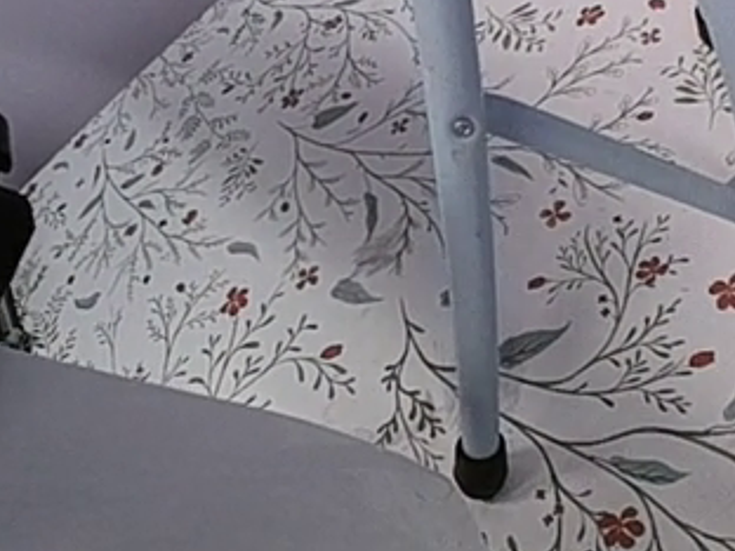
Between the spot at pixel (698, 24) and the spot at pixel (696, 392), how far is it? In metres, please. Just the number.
0.195

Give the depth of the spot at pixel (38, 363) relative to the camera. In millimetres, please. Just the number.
143

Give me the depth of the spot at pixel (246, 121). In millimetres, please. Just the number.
539

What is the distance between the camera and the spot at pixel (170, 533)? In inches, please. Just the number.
5.3

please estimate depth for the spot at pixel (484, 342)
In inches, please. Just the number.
9.1

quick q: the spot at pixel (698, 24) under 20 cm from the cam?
No.

